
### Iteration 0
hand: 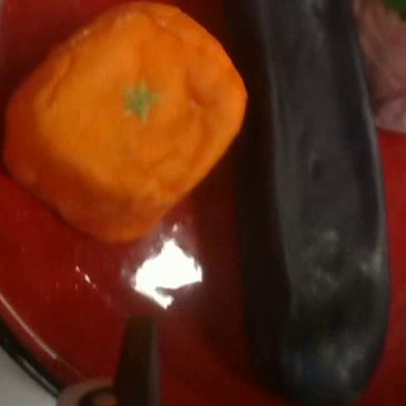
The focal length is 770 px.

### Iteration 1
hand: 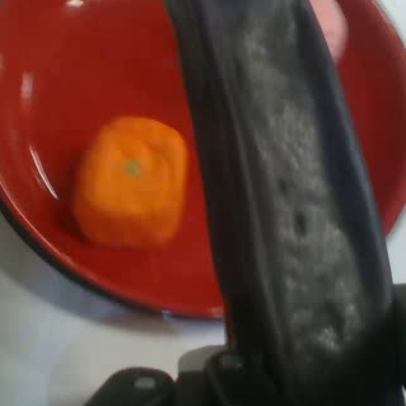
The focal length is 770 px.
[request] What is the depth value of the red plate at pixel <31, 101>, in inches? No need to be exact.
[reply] 16 inches
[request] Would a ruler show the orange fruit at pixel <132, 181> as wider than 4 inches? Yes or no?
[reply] No
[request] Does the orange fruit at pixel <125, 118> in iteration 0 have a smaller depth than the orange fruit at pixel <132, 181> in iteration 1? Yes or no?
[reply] Yes
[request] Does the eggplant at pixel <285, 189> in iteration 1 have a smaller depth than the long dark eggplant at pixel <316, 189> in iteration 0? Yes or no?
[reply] Yes
